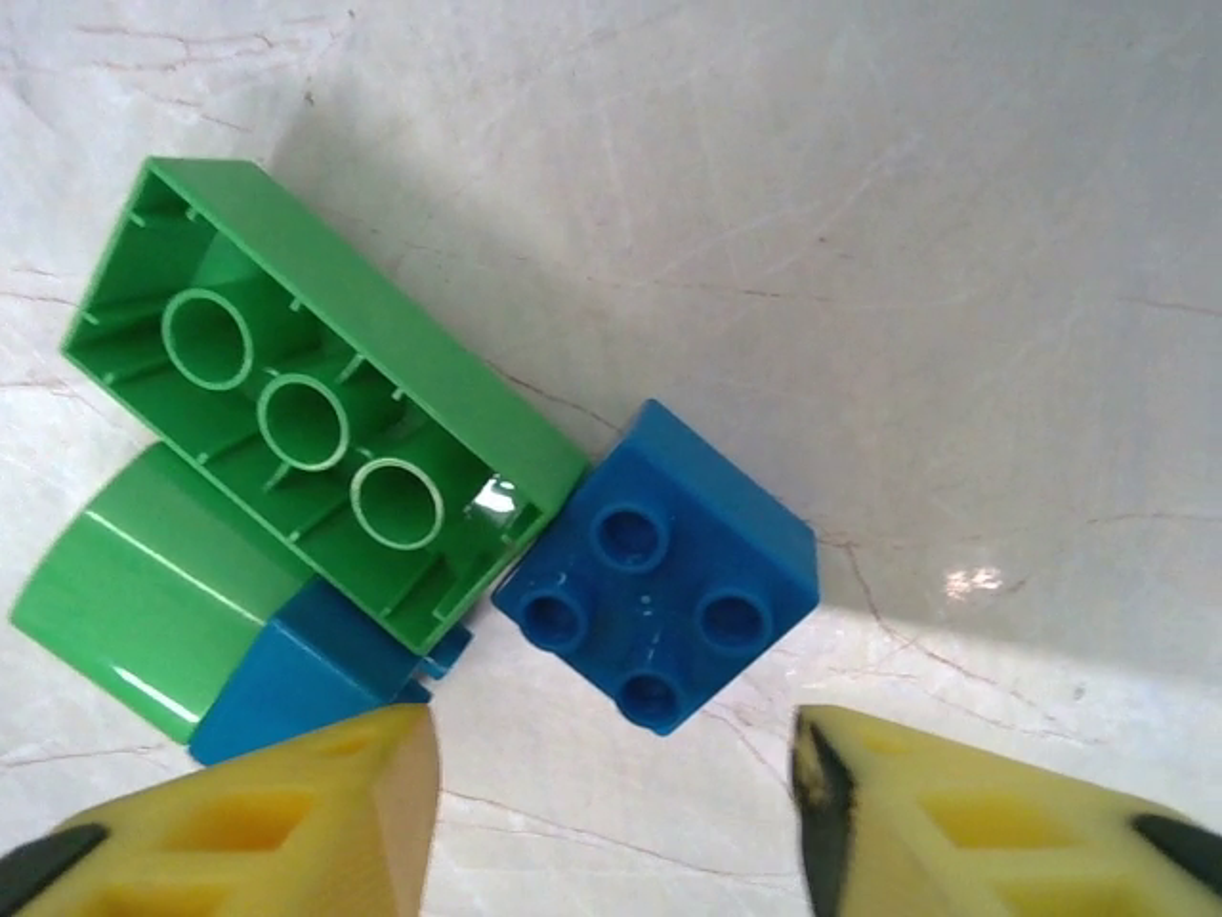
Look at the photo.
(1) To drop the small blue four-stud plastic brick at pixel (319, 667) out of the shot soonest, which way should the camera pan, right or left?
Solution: right
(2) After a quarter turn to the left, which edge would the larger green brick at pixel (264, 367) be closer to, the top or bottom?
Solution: bottom
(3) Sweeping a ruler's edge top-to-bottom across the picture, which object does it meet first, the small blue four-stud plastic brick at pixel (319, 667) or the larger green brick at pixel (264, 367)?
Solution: the larger green brick
